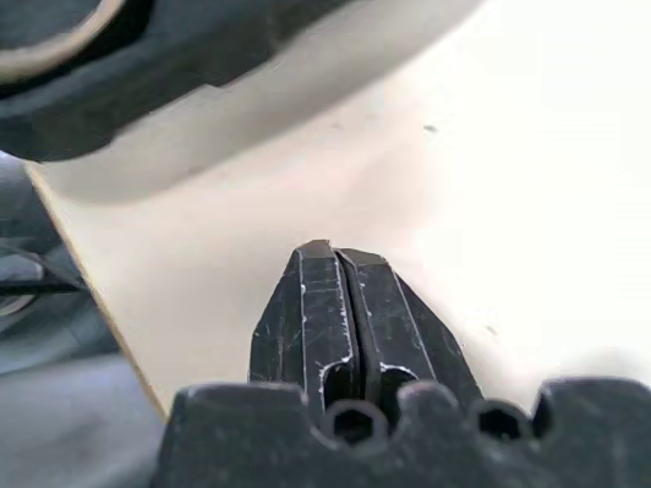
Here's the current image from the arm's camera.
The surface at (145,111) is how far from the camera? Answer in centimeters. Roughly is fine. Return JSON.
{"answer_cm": 11}
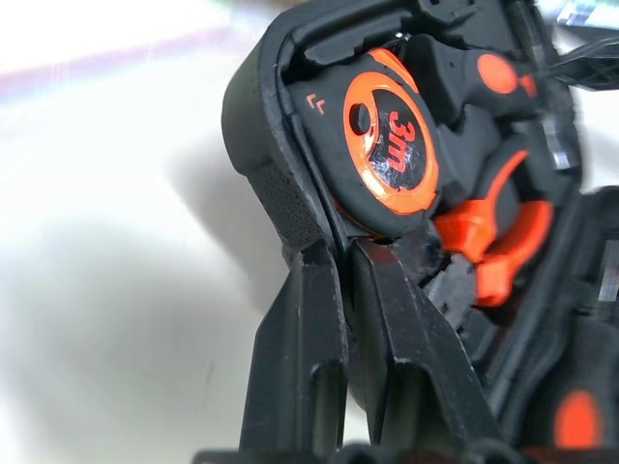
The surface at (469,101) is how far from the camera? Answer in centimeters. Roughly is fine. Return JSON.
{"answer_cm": 16}
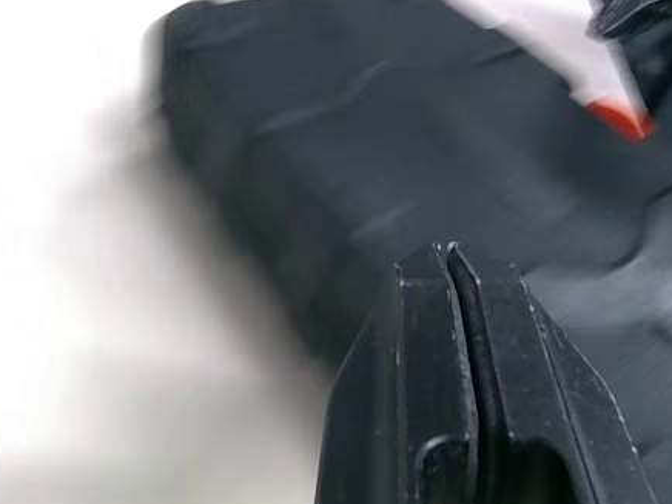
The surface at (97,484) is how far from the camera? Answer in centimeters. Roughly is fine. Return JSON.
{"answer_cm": 15}
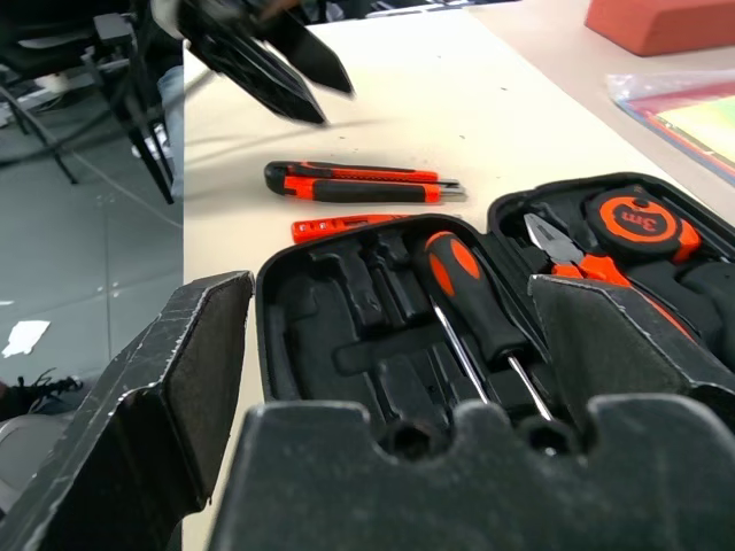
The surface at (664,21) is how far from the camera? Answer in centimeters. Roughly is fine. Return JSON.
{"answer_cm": 49}
